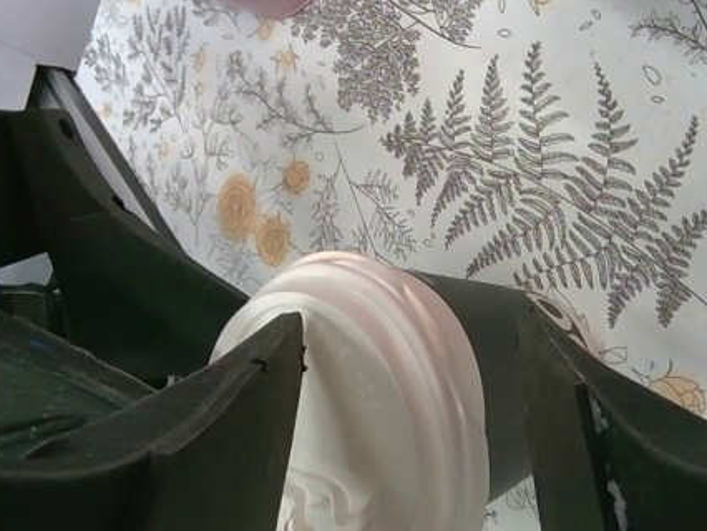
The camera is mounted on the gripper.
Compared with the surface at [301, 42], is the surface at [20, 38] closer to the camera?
No.

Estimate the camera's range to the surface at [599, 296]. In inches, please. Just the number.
9.1

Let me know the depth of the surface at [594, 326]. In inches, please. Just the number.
9.2

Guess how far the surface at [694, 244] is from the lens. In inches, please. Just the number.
8.2

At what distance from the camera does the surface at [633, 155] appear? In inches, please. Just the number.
8.8

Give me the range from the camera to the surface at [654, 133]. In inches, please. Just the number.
8.6

